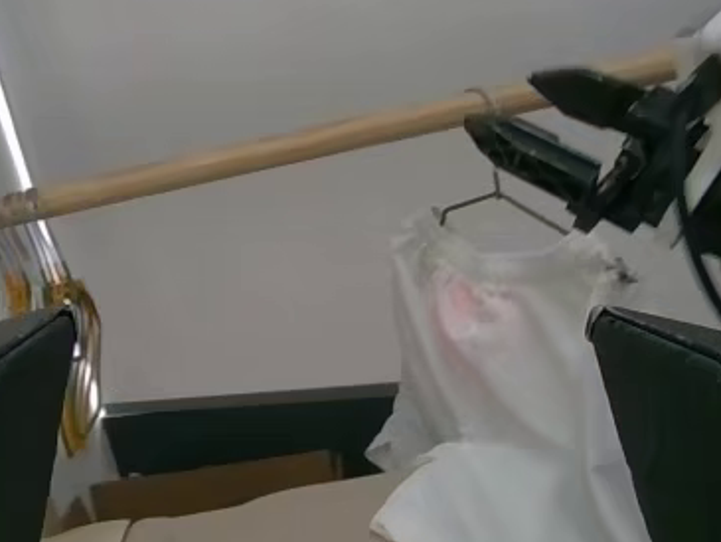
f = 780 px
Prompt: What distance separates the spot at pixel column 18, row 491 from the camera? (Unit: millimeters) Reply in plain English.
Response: Looking through the camera, the spot at pixel column 18, row 491 is about 76 millimeters away.

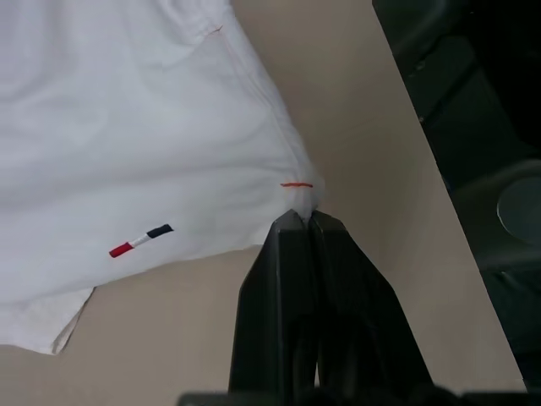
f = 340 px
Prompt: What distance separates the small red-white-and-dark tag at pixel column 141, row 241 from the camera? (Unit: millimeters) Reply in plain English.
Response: Looking through the camera, the small red-white-and-dark tag at pixel column 141, row 241 is about 179 millimeters away.

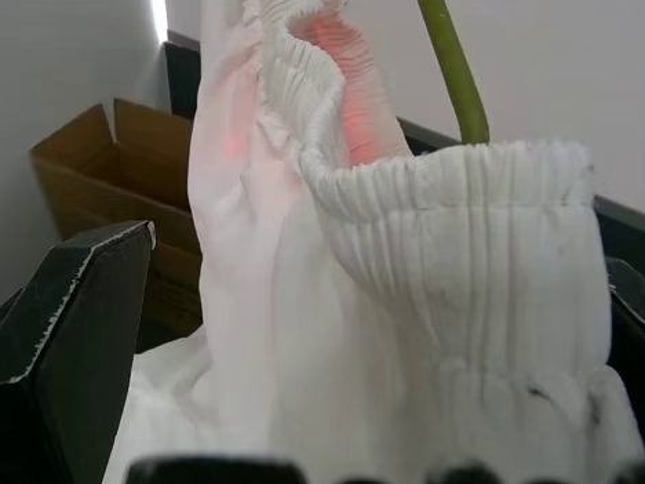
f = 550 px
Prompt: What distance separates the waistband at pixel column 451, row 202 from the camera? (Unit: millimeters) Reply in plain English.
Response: Looking through the camera, the waistband at pixel column 451, row 202 is about 65 millimeters away.

